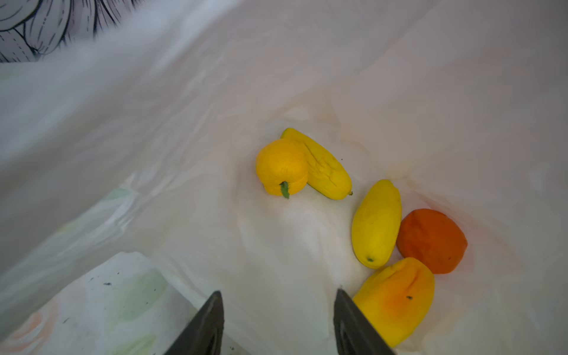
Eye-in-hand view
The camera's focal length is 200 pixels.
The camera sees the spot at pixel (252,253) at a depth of 210 millimeters.
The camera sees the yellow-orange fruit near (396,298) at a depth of 193 millimeters.
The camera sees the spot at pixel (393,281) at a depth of 206 millimeters.
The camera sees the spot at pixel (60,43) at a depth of 297 millimeters.
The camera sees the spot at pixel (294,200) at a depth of 268 millimeters.
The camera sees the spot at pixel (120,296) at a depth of 157 millimeters.
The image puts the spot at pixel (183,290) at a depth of 173 millimeters.
